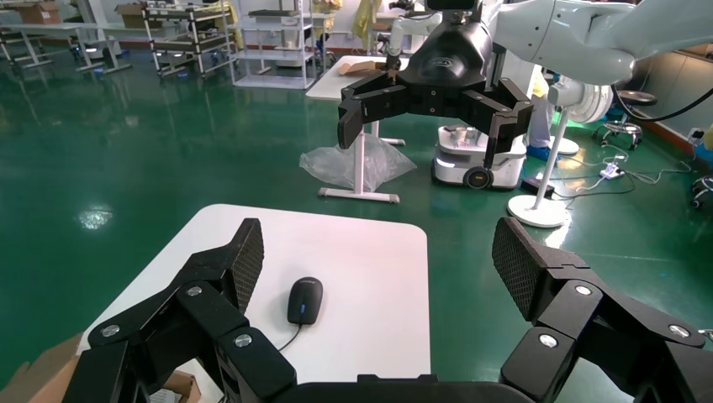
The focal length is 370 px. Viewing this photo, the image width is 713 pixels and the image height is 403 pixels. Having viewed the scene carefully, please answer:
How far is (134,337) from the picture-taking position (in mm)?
91

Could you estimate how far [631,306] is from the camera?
99 millimetres

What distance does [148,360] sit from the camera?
95 millimetres

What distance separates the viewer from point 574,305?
0.098m

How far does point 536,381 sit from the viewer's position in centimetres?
7.4

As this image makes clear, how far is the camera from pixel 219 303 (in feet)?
0.327

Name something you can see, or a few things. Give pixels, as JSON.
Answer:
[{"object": "black mouse", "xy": [304, 299]}]
